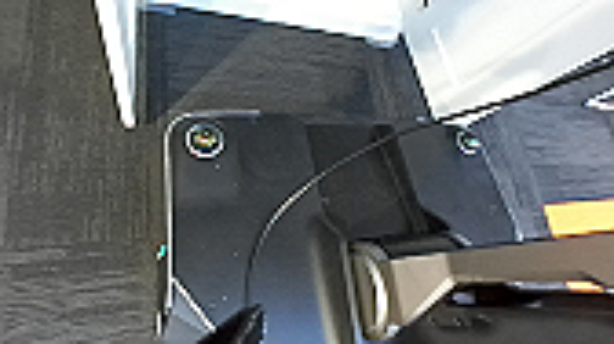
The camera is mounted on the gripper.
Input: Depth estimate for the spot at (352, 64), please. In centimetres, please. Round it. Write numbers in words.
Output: one hundred one centimetres
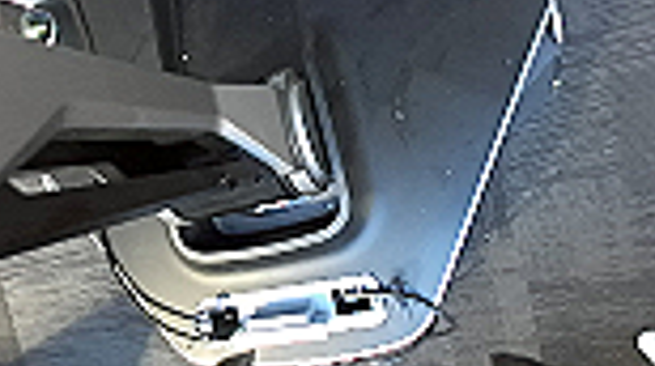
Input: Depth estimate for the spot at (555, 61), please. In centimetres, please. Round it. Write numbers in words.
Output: thirty-eight centimetres
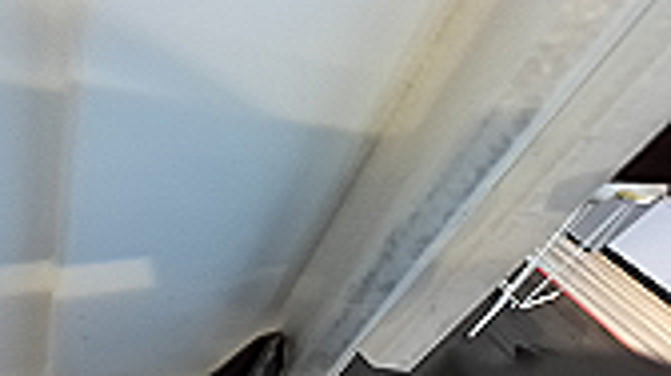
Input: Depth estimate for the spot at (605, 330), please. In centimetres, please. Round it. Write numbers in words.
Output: two hundred one centimetres
